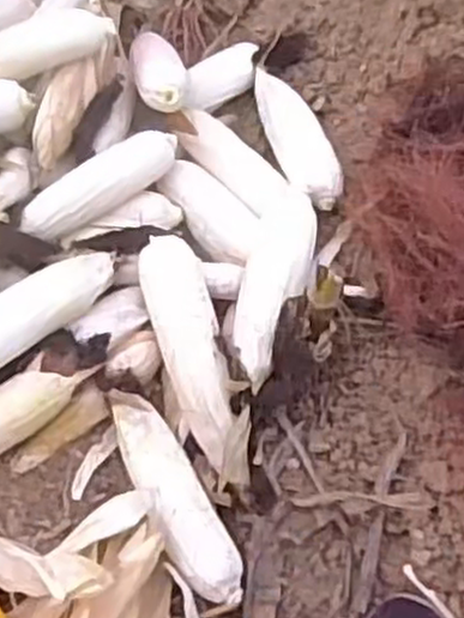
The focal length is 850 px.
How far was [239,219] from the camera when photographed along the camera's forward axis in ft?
3.017

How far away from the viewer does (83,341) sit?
2.692ft

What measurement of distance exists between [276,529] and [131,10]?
69.0 cm

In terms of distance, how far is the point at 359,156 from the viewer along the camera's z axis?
0.933 meters

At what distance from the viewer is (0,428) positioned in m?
0.788

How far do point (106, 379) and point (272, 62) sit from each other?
0.442 meters

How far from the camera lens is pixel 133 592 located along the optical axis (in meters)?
0.721

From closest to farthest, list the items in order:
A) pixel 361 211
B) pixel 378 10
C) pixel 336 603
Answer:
pixel 336 603 → pixel 361 211 → pixel 378 10

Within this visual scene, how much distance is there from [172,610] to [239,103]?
0.577m

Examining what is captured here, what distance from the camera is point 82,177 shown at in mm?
874

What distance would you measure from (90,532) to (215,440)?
14.1 centimetres

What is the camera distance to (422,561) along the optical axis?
2.546 feet

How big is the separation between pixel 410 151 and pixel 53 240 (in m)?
0.366

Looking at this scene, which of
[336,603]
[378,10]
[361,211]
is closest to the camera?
[336,603]

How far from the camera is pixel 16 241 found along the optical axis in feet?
2.756

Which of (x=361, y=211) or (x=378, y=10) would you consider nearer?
(x=361, y=211)

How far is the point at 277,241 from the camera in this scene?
851 mm

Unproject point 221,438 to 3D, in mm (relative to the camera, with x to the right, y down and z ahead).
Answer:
(-10, 118, 791)

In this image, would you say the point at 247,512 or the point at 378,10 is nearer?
the point at 247,512

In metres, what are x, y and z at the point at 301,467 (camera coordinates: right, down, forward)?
(0.066, 0.151, 0.829)

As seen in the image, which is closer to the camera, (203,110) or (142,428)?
(142,428)

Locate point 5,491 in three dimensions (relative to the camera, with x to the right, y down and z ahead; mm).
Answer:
(-215, 173, 811)

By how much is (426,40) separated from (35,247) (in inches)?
19.76
